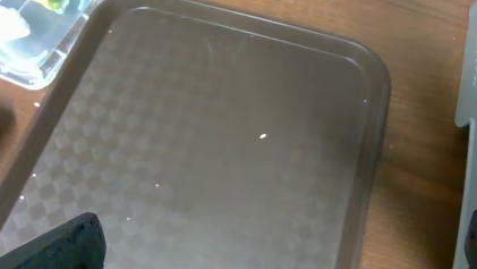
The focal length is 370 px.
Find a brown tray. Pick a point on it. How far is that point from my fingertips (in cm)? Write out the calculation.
Where the fingertips would meet: at (276, 244), depth ≈ 9.5 cm
Brown tray: at (211, 116), depth ≈ 34.0 cm
Ahead = object depth - fingertip depth = 34.0 - 9.5 = 24.5 cm
Right of the fingertips ≈ -6.1 cm
Down from the fingertips ≈ -2.8 cm
Distance = √(ahead² + right² + down²) = √(24.5² + (-6.1)² + (-2.8)²) = 25.4 cm
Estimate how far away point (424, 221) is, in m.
0.31
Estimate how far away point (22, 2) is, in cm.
30.3
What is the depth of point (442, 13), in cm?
39.6
